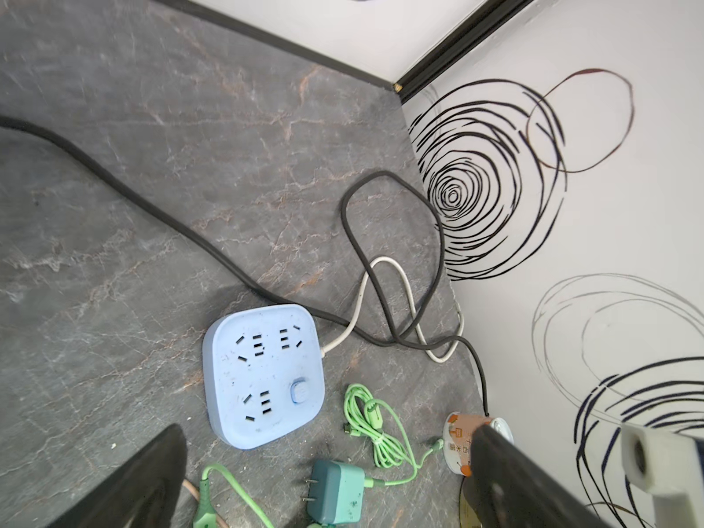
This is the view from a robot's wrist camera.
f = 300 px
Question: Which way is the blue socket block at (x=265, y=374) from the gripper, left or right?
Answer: The side of the gripper that the blue socket block at (x=265, y=374) is on is the left.

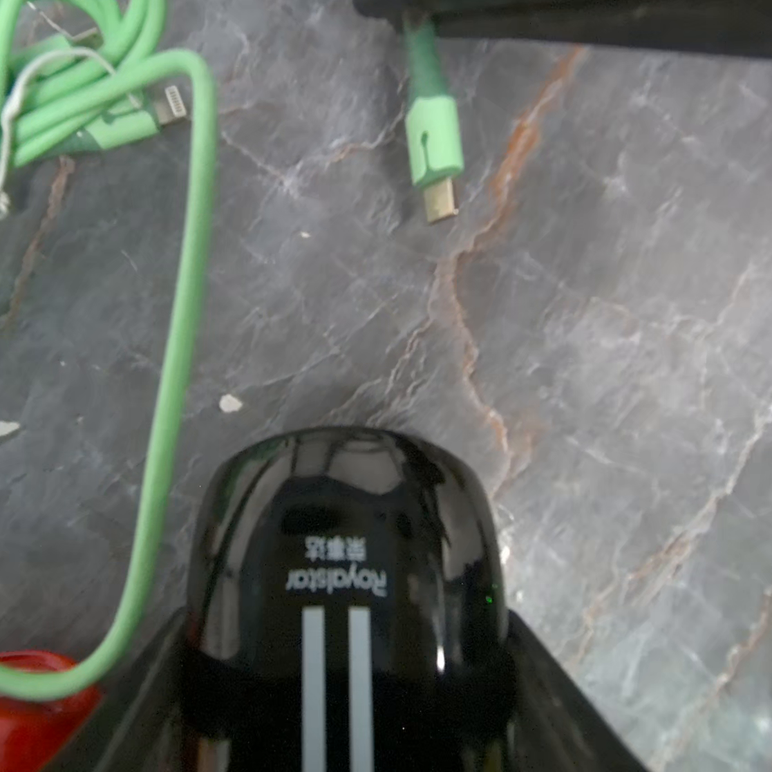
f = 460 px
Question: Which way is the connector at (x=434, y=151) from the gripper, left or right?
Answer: The side of the gripper that the connector at (x=434, y=151) is on is the right.

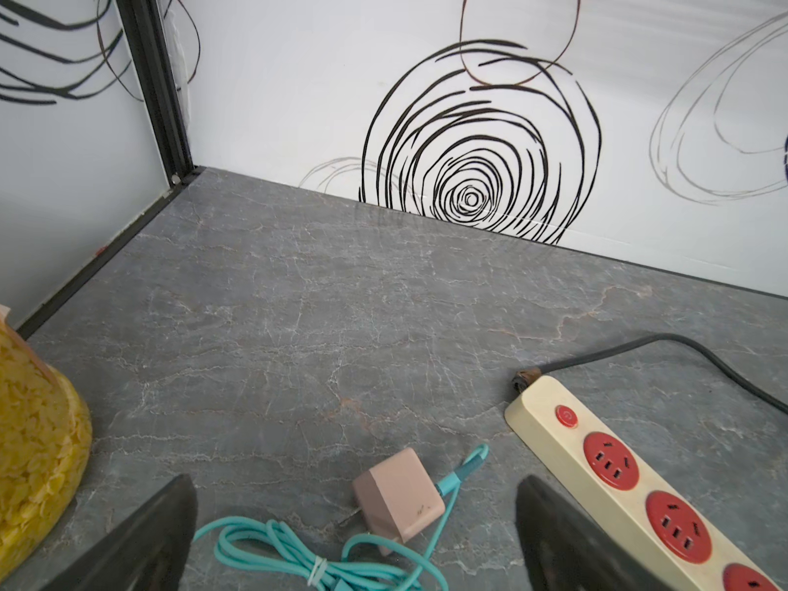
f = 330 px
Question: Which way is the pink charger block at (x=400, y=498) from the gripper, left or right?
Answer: The side of the gripper that the pink charger block at (x=400, y=498) is on is the right.

